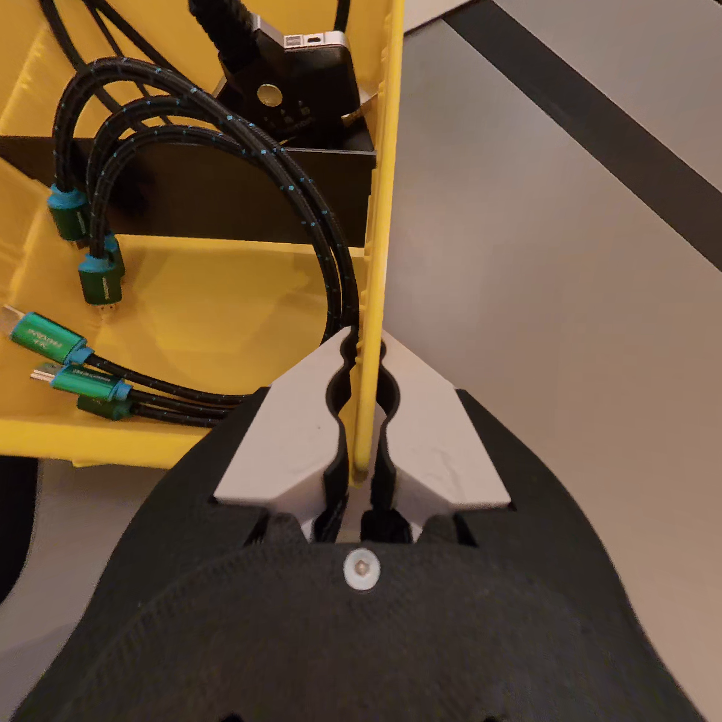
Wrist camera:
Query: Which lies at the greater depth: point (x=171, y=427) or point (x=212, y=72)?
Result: Point (x=212, y=72)
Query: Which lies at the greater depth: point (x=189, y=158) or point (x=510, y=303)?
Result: Point (x=510, y=303)
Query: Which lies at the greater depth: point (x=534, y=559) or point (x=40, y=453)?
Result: Point (x=40, y=453)
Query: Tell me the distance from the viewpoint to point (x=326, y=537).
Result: 17.1cm
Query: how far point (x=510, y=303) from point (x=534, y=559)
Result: 18.4cm
